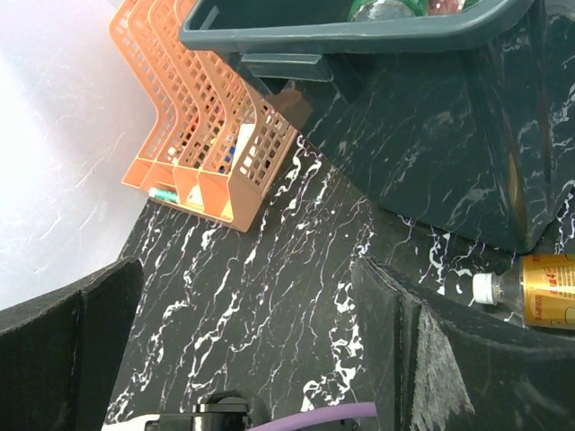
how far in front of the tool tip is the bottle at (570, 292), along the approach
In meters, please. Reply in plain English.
The remaining forward travel before the fingers are even with the bottle at (570, 292) is 0.073 meters.

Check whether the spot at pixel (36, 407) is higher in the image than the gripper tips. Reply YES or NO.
NO.

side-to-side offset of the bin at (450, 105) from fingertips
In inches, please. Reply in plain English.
Seen from the wrist camera, the bin at (450, 105) is offset from the fingertips by 4.6 inches right.

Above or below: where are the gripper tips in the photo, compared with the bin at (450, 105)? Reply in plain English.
The gripper tips appear below the bin at (450, 105) in the photo.

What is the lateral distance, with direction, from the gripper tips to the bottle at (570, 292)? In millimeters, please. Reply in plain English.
The left-right offset of the bottle at (570, 292) with respect to the end effector is 264 millimeters right.

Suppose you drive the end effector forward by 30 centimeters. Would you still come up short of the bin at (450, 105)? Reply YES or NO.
NO

